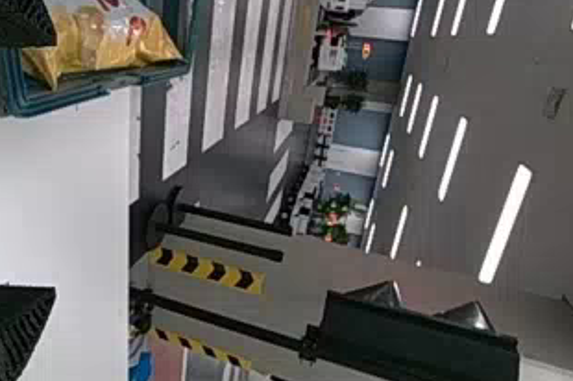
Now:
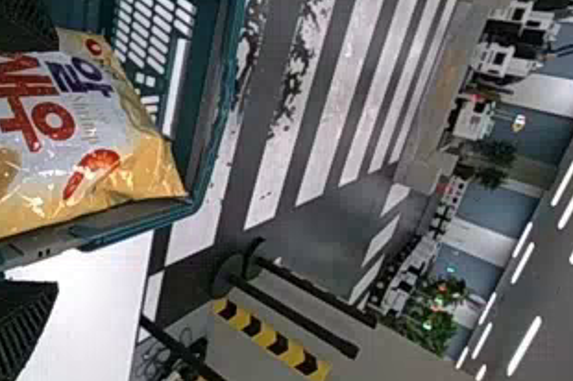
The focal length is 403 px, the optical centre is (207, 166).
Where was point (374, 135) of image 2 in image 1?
[255, 78]
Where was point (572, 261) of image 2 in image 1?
[420, 156]
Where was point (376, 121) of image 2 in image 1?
[254, 64]
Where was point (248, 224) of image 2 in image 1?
[165, 175]
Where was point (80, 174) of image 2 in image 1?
[132, 29]
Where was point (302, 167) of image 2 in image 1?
[201, 114]
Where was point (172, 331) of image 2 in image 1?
hidden
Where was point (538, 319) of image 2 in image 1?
[405, 207]
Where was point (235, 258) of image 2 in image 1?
[160, 208]
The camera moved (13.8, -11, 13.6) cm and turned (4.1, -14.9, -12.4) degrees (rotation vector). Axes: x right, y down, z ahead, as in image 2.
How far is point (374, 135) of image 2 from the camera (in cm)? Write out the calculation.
Match in image 1: (255, 78)
Lens distortion: small
Corrected for the turn = (255, 78) rotated by (-4.1, 14.9, 12.4) degrees = (382, 127)
Disparity in x = 382 - 374 = 8 px, too small to triangulate
Depth by eye: about 424.6 cm
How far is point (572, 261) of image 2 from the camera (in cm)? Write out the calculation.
Match in image 1: (420, 156)
Lens distortion: small
Corrected for the turn = (420, 156) rotated by (-4.1, 14.9, 12.4) degrees = (573, 254)
Disparity in y = 254 - 261 = -7 px, too small to triangulate
Depth by eye: about 643.6 cm
